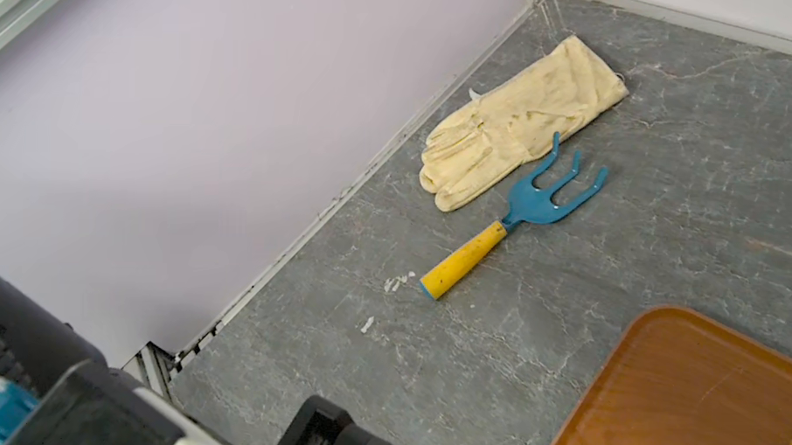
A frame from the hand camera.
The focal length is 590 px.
Taking x to grow rightward, would the offset dx = x_centre - x_object for the wooden tray near (692, 411) be negative or positive?
negative
If you were aiming the camera, would you swing it right or left to put the wooden tray near (692, 411) dead centre?
right
